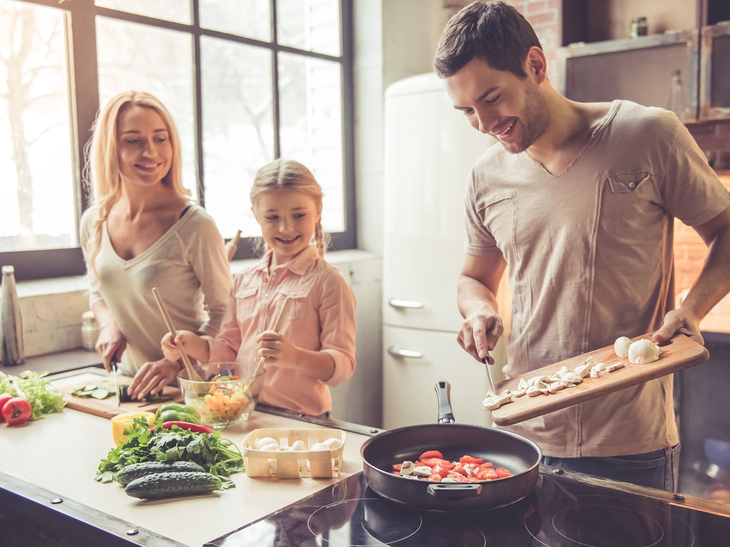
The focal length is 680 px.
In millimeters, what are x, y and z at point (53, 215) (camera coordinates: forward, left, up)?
(2696, 1224, 228)

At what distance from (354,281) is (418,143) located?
0.81m

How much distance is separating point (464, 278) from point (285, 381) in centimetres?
55

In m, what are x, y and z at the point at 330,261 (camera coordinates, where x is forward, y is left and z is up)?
(3.47, 0.17, 0.06)

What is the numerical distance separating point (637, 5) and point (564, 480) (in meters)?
3.01

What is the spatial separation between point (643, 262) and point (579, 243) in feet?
0.46

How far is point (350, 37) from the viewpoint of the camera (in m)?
3.90

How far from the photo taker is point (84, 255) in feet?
7.69

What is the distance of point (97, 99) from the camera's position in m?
2.72

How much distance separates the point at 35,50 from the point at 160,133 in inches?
37.3

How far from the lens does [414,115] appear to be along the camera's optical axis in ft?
10.9

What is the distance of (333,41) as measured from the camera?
3856 millimetres

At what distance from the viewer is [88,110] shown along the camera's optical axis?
2693mm

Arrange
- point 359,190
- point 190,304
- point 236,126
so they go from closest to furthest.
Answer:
point 190,304, point 236,126, point 359,190

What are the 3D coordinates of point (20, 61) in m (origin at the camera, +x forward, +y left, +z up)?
(2.53, 1.27, 0.78)

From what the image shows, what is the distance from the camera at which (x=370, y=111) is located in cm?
388

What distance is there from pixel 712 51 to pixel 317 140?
2.02 metres

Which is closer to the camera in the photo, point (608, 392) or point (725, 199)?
point (608, 392)

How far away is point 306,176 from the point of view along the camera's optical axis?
187 centimetres

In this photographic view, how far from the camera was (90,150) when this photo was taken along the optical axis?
8.69 feet

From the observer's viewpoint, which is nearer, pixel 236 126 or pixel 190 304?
pixel 190 304

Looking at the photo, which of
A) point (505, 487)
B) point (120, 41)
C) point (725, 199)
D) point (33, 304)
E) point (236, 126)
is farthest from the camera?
point (236, 126)

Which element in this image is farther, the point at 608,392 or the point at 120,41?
the point at 120,41
